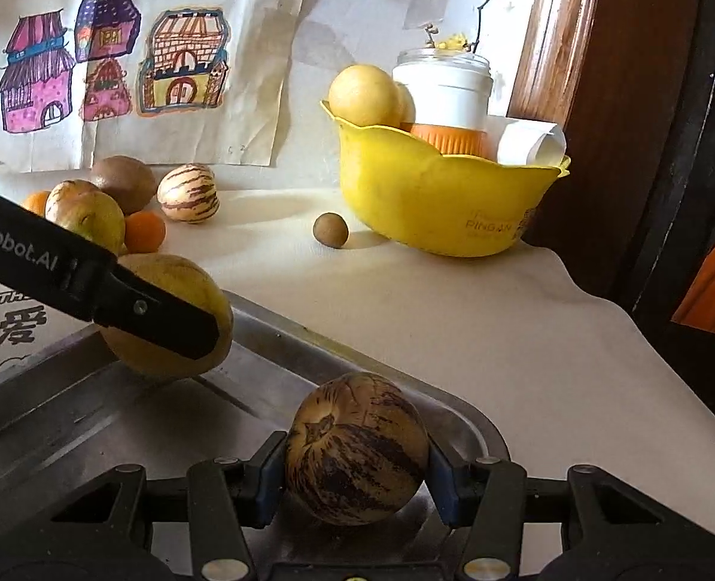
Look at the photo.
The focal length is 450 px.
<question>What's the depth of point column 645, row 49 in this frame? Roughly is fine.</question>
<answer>36 cm.</answer>
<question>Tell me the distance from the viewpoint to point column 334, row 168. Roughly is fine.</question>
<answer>46 cm.</answer>
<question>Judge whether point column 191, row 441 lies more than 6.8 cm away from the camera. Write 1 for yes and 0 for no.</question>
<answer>1</answer>
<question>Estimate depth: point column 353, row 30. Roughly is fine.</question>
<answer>39 cm.</answer>
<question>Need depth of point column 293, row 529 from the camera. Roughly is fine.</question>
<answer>14 cm.</answer>
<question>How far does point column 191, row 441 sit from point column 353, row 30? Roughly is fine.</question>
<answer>40 cm.</answer>
